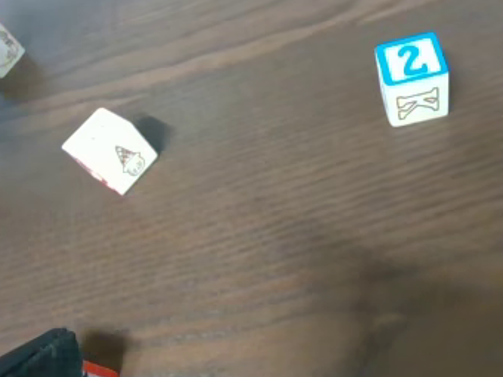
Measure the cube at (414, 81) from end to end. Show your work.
True span ≈ 4.0 cm
Edges: (405, 38), (423, 119)
Span in the image = √((423 - 405)² + (119 - 38)²) = 83 px
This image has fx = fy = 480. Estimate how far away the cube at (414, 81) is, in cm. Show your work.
Distance = focal length × true span / span in the image = 480 × 4.0 / 83 = 23.1 cm
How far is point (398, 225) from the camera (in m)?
0.213
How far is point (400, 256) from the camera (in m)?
0.205
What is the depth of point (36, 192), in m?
0.278
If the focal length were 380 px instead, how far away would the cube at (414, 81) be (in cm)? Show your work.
Distance = focal length × true span / span in the image = 380 × 4.0 / 83 = 18.3 cm
